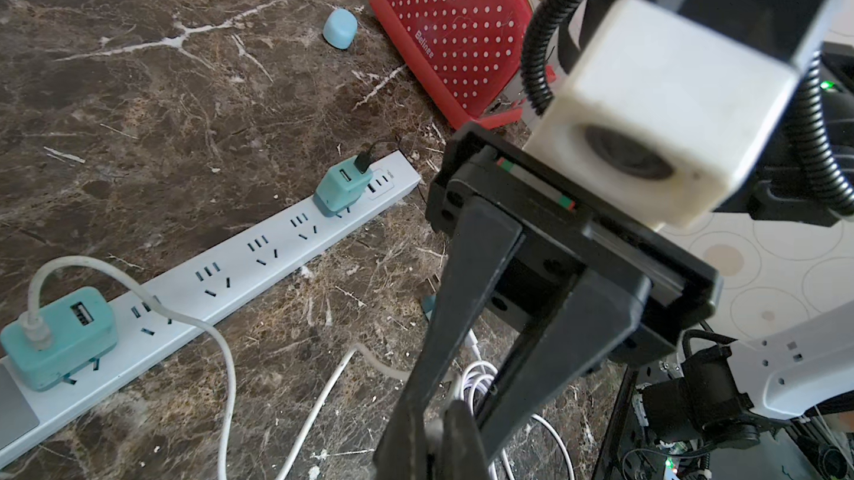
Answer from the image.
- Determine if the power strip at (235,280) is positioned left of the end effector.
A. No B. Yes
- B
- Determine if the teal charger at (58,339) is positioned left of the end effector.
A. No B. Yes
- B
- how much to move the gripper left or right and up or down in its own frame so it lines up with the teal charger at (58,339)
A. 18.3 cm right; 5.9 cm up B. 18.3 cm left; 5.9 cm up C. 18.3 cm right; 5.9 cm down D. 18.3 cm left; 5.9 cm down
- D
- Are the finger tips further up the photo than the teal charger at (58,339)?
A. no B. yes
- A
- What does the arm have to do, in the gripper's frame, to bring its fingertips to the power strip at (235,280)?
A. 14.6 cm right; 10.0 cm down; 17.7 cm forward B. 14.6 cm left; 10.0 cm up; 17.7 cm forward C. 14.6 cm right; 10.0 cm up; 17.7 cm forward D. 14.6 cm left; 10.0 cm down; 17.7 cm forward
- D
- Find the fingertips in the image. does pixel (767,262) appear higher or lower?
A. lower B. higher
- B
